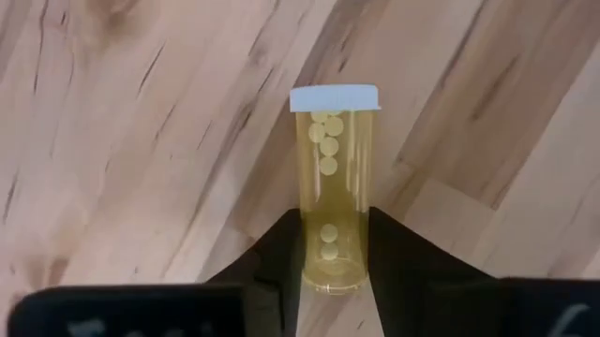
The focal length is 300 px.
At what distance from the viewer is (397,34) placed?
3.92 inches

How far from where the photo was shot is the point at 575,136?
0.349ft

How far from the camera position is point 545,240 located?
0.11 m

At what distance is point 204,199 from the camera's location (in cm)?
10.5

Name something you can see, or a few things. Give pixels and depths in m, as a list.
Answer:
- yellow bottle (330,187): 0.098 m

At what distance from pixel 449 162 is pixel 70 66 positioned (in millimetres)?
130

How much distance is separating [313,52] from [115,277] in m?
0.10

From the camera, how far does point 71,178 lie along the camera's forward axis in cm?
10.2

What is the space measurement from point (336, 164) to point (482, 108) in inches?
2.16

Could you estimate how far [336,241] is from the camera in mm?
99

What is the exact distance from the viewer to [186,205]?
105mm

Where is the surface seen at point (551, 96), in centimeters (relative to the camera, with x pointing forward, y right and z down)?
(10.4, 8.5, -2.5)

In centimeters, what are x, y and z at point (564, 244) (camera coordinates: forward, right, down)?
(11.2, 9.6, 2.8)

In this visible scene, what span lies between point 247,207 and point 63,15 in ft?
0.28

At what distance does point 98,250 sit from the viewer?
105 mm
